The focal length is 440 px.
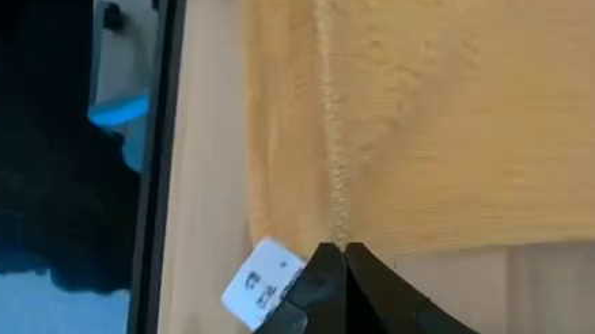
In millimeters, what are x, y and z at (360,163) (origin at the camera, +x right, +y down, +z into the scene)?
(30, -1, 212)

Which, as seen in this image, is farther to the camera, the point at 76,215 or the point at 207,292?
the point at 76,215

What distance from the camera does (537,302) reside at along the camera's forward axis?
0.202 metres

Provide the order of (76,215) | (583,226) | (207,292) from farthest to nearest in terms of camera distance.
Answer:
1. (76,215)
2. (207,292)
3. (583,226)

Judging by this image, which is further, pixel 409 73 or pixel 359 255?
pixel 409 73

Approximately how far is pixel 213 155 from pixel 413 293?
20.3cm

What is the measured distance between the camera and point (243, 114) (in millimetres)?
259

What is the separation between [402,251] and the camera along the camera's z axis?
21.0 centimetres

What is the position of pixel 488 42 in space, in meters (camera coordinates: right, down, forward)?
(0.092, -0.060, 0.212)

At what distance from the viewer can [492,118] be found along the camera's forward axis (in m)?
0.208

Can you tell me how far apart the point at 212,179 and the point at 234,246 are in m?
0.041

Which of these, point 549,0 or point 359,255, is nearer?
point 359,255

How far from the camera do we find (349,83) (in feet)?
0.709

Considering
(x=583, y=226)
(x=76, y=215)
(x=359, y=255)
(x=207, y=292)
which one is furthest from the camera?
(x=76, y=215)

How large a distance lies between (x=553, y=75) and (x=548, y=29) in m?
0.022

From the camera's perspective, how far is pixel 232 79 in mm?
265

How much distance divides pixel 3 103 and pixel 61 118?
0.064m

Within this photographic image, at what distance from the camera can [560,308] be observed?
19.9 cm

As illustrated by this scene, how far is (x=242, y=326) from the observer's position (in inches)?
9.51

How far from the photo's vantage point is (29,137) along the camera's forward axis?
0.463 m

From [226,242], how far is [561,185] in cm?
17.4

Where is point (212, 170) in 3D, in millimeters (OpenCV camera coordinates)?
(-50, 2, 261)
